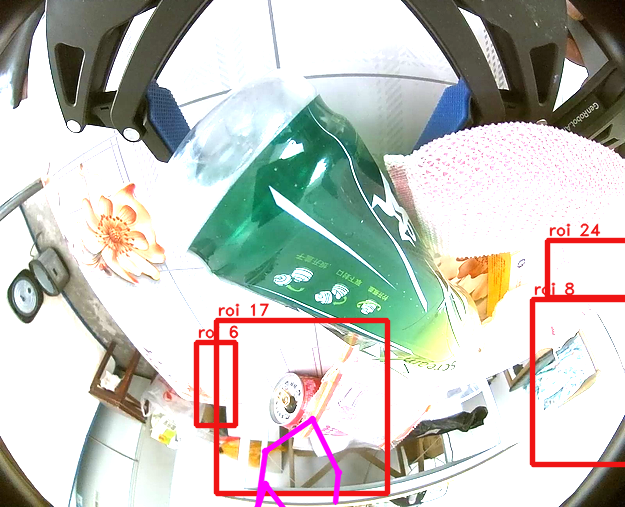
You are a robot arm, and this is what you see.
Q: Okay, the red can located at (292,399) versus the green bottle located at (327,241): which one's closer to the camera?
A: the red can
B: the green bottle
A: B: the green bottle
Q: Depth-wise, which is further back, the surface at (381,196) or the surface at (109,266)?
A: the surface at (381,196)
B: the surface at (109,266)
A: B: the surface at (109,266)
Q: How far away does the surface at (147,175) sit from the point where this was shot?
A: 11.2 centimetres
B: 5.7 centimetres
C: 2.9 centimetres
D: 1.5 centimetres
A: A: 11.2 centimetres
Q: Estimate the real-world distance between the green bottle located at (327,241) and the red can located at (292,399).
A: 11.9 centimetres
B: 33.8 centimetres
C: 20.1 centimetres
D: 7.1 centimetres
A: C: 20.1 centimetres
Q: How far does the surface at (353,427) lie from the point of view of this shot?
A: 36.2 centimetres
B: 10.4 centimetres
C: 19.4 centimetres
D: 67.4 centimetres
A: C: 19.4 centimetres
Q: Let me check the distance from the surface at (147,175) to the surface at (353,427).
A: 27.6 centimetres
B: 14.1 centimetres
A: A: 27.6 centimetres
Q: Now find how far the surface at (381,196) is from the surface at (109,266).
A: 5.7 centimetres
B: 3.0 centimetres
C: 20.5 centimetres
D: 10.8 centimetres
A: C: 20.5 centimetres
